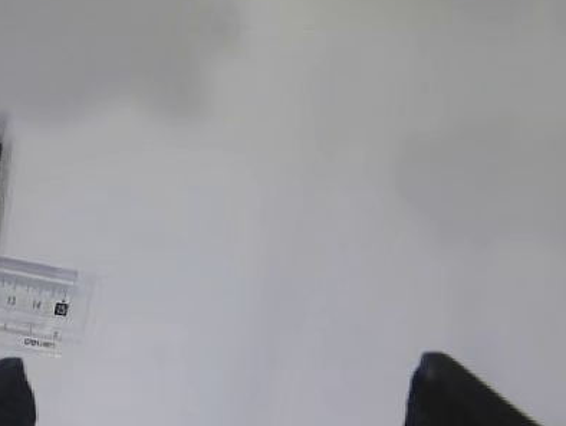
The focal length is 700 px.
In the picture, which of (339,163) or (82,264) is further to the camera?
(339,163)

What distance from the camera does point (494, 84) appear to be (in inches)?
14.14

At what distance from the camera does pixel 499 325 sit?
1.195 feet

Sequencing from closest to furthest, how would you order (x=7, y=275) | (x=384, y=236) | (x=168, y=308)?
(x=7, y=275), (x=168, y=308), (x=384, y=236)

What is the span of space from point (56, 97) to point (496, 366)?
0.25 meters

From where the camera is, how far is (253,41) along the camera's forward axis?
0.32 meters

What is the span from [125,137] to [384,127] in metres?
0.12

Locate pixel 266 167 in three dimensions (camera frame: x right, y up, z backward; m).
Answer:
(-0.008, 0.021, -0.323)

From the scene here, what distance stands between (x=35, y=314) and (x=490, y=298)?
220mm

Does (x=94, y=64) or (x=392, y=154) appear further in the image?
(x=392, y=154)

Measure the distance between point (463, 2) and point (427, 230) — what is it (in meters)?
0.11

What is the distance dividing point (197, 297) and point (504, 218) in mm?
160

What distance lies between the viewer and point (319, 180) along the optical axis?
331 mm

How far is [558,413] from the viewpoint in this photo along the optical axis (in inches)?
14.84

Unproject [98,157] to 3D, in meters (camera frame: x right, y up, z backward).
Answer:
(-0.079, 0.024, -0.299)

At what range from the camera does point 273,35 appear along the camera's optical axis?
1.057 feet

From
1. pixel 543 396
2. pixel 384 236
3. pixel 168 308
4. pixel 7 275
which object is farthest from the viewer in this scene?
pixel 543 396

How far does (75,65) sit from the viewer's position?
0.29m

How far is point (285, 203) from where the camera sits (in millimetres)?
326

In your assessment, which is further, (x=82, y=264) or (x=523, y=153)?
(x=523, y=153)

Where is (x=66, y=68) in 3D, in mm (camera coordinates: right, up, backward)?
(-91, 61, -294)

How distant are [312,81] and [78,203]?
0.394 ft

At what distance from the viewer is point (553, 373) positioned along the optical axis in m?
0.38
